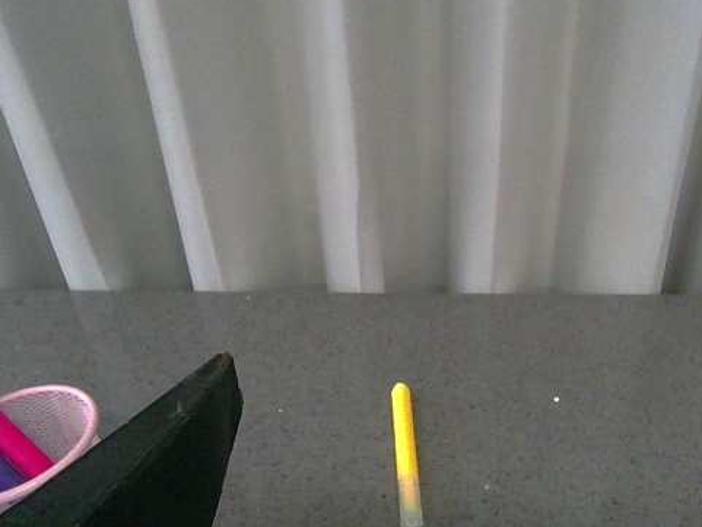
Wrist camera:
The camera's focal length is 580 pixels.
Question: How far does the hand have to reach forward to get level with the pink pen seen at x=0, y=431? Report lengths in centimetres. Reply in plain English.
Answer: Depth-wise, along the approach, the pink pen seen at x=0, y=431 lies in front of the fingers by 17.5 centimetres.

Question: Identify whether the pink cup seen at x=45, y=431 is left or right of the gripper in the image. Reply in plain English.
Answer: From the hand's current position, the pink cup seen at x=45, y=431 is to the left.

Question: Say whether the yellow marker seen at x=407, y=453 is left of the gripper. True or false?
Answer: True

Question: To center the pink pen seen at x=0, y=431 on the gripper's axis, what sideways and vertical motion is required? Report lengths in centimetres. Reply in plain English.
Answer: The sideways and vertical offset from the gripper's axis to the pink pen seen at x=0, y=431 is 27.0 centimetres to the left and 21.1 centimetres down.

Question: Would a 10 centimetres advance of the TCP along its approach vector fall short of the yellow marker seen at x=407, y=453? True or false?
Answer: True

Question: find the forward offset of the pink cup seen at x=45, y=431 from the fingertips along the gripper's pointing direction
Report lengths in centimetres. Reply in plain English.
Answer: Measured along the approach axis, the fingertips are short of the pink cup seen at x=45, y=431 by 20.0 centimetres.

